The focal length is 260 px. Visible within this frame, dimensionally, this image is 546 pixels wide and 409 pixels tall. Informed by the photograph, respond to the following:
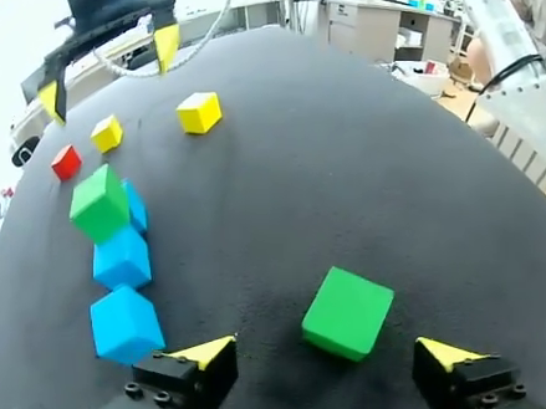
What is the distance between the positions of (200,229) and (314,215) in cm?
7.8

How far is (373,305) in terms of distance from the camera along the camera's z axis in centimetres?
9.7

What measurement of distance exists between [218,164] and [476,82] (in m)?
3.224

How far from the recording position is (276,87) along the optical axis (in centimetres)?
30.8

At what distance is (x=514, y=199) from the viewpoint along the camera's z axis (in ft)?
0.506

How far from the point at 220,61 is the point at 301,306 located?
451 millimetres

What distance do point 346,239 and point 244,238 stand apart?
0.064 m

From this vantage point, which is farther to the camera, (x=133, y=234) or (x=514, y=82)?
(x=514, y=82)

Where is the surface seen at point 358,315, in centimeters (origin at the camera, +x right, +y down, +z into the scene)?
(3.4, 4.5, 9.6)

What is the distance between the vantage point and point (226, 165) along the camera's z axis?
0.216 meters

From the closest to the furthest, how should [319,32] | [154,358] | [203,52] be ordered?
1. [154,358]
2. [203,52]
3. [319,32]

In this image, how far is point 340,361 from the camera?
109mm

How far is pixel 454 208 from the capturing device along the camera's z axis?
0.157 m

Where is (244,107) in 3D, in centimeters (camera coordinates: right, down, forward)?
(-3.5, -10.9, 28.2)

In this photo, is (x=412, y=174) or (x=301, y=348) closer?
(x=301, y=348)

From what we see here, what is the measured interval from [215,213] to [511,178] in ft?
0.865

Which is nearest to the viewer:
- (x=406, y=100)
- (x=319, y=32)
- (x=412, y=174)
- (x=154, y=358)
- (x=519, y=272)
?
(x=154, y=358)

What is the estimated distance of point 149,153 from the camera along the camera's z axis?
0.836 ft

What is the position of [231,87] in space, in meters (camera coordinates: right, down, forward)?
(-0.061, -0.158, 0.328)

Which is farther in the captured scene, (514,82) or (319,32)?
(319,32)

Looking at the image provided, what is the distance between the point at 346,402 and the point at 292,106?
0.872ft

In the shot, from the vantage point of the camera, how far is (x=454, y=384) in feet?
0.169

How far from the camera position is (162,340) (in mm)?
126
